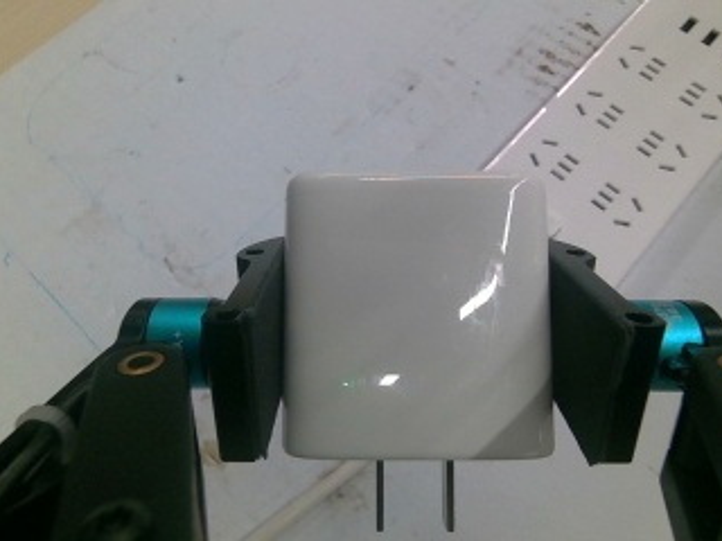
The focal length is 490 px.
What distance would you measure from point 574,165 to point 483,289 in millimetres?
195

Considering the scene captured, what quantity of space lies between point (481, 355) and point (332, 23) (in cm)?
30.1

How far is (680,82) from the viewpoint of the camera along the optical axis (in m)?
0.266

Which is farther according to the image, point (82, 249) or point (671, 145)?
point (82, 249)

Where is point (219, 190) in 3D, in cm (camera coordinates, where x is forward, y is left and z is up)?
(28.9, 8.3, 4.7)

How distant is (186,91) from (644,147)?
272mm

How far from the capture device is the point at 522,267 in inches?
3.54

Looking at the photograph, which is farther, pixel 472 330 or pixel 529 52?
pixel 529 52

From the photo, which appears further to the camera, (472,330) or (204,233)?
(204,233)

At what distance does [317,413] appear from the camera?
0.088 m

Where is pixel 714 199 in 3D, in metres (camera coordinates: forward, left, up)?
(0.274, -0.201, 0.040)

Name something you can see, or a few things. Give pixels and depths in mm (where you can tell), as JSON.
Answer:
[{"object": "white power strip", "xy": [641, 145], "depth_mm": 255}, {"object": "white plug-in charger", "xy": [414, 323]}]

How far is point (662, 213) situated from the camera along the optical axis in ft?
0.795

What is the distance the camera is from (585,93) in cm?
26.6

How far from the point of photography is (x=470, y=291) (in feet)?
0.291

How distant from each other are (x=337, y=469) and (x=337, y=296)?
173 mm

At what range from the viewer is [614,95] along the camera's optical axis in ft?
0.870

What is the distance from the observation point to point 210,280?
271 millimetres
